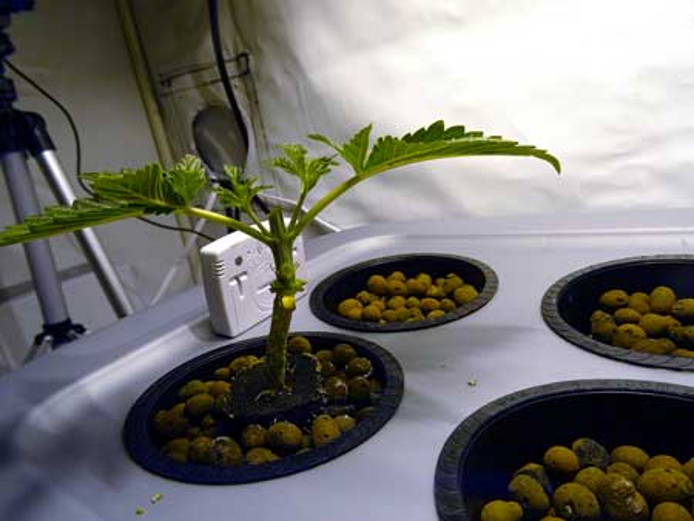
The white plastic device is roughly 6.8 cm across.
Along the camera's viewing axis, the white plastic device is 48.2 cm out.
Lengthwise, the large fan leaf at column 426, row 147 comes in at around 12.1 cm.
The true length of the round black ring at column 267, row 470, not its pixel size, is 15.5 cm.
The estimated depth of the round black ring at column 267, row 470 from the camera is 35.7 cm.
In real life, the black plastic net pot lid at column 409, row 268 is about 14.5 cm long.
